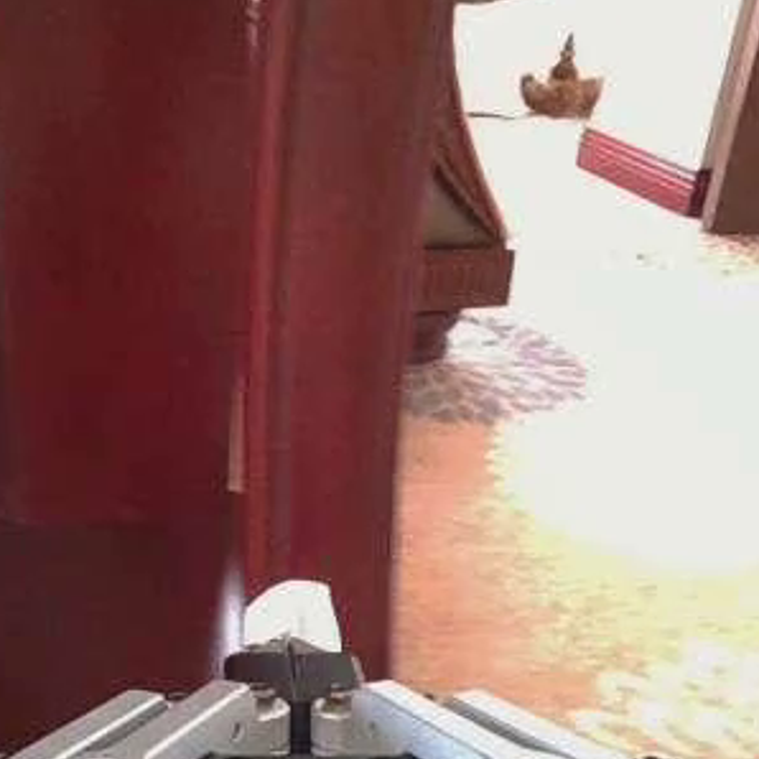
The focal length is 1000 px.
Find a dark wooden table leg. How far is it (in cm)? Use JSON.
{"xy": [327, 205], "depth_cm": 39.7}
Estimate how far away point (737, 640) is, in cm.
83.5
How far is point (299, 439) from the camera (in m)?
0.439
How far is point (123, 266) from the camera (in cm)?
76.7
